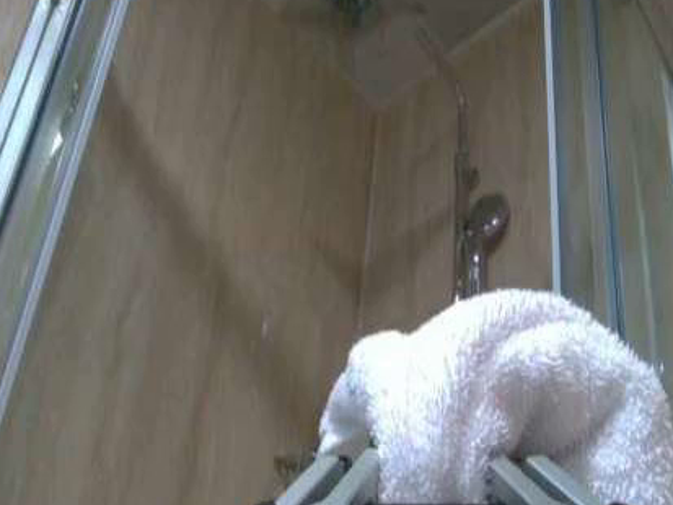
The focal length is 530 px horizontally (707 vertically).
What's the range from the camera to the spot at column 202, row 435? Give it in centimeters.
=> The camera is 106.9 cm from the spot at column 202, row 435.
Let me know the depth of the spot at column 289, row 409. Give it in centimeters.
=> Maybe 119.8 cm.
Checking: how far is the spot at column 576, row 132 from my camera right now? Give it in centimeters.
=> Roughly 59.9 cm.
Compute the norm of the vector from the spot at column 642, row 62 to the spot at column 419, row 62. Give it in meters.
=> Best guess: 0.729 m.
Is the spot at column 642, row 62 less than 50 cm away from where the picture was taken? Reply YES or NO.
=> NO.
